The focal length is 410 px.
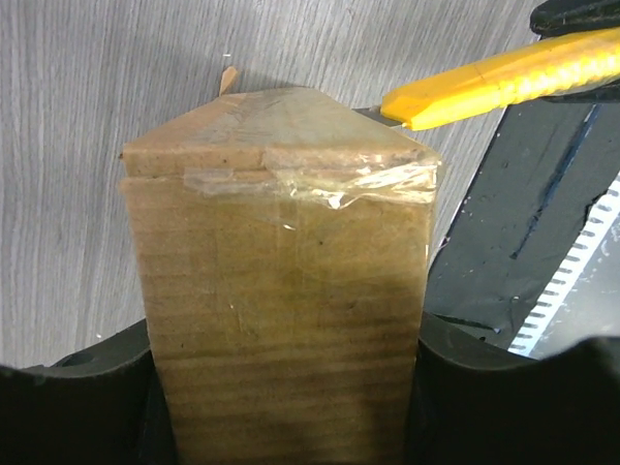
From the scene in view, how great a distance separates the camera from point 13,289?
25.2 cm

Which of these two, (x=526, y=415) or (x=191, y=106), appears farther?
(x=191, y=106)

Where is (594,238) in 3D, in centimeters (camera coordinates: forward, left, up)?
(31.2, -21.8, -0.4)

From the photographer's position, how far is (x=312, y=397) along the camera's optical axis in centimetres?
8.2

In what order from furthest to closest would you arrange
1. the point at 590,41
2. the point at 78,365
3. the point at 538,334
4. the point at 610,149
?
1. the point at 538,334
2. the point at 610,149
3. the point at 590,41
4. the point at 78,365

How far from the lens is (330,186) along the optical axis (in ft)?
0.219

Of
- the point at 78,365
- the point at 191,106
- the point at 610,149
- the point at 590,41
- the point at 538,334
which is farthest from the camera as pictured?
the point at 538,334

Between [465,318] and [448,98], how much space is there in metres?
0.250

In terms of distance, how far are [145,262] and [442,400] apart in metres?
0.056

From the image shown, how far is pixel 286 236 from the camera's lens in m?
0.069

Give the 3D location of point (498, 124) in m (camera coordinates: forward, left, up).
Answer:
(0.261, -0.121, 0.069)

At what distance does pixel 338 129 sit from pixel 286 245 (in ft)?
0.093

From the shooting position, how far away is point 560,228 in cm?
30.3

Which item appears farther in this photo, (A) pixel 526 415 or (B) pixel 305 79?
(B) pixel 305 79

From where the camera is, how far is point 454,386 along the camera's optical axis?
0.214ft

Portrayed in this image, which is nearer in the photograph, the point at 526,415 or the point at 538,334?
the point at 526,415

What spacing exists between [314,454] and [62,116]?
217mm

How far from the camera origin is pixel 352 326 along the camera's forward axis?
0.077 metres

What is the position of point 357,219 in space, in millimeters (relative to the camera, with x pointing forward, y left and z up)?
(69, -8, 2)

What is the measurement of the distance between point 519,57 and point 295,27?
5.50 inches

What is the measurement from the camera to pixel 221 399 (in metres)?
0.081

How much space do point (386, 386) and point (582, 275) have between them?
317 millimetres

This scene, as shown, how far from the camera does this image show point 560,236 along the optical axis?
1.002ft
